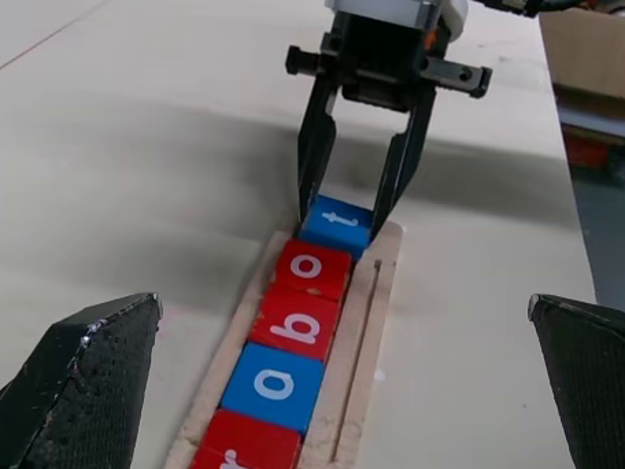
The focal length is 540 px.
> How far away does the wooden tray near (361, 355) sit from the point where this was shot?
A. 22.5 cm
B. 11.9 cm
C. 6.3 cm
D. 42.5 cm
A
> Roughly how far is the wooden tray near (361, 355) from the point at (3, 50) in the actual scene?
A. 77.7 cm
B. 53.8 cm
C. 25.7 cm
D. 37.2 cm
D
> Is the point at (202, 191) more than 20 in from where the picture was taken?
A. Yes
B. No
B
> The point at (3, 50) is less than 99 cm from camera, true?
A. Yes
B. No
A
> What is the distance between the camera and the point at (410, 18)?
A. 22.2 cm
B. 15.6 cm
A
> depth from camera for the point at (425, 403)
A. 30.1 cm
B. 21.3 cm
B
